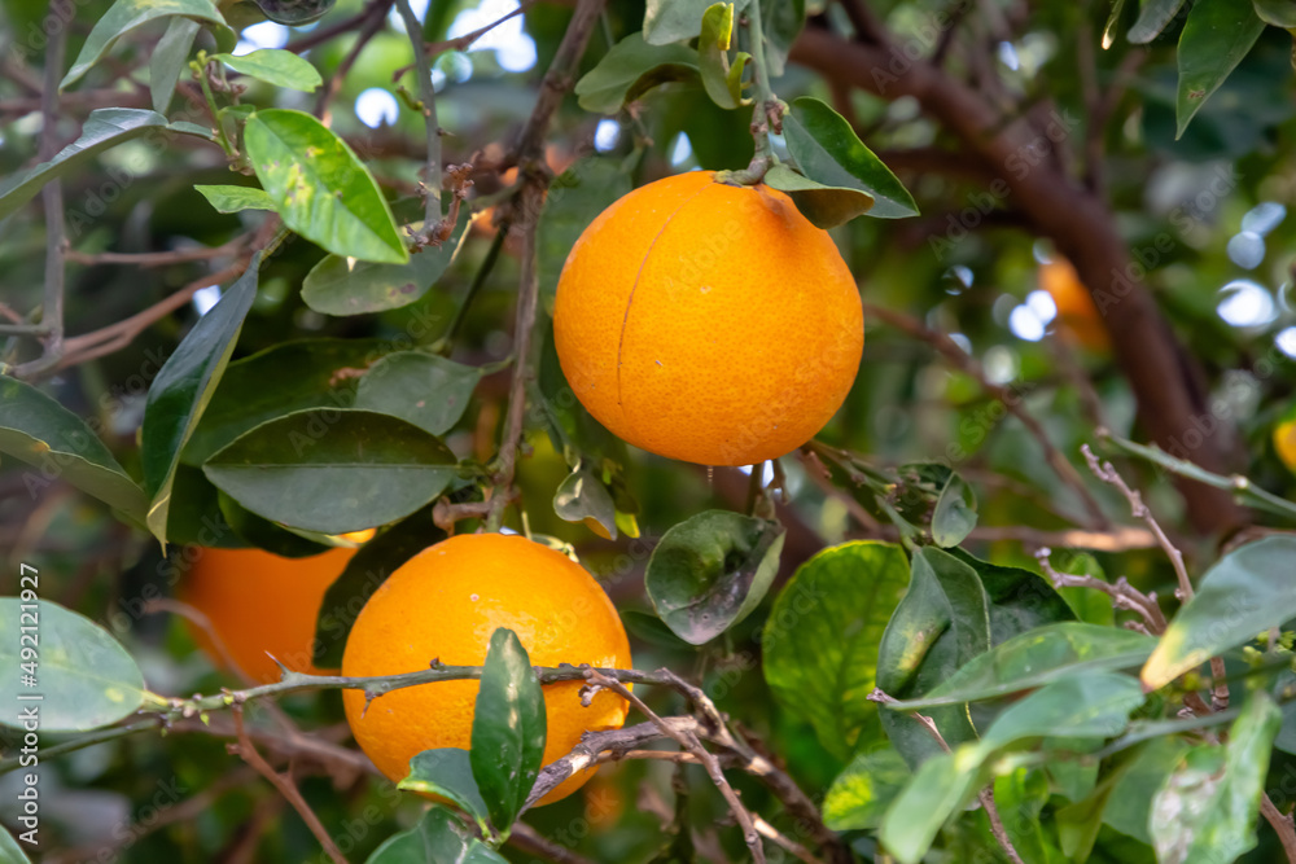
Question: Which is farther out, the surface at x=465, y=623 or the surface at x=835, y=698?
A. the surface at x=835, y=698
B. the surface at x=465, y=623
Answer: A

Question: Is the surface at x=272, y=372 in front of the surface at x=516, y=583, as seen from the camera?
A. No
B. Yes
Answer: A

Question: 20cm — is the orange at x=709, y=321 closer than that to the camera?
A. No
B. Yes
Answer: A

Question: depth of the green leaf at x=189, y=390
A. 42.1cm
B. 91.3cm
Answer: A

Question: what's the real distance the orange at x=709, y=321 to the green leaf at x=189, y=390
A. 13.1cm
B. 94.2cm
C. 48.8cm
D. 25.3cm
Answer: A

